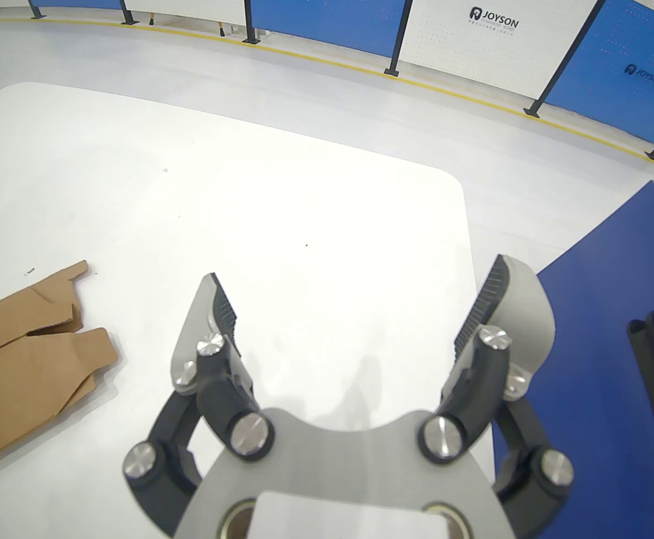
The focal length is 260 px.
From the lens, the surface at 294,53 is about 249.2 cm away.
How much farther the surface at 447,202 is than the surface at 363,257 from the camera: 8.0 cm.
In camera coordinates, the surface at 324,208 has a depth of 38.3 cm.
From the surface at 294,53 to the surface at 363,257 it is 306.8 cm.
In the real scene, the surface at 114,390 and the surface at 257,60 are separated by 291.7 cm, point to point.
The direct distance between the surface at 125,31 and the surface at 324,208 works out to 373.5 cm.
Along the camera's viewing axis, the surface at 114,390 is 22.5 cm out.
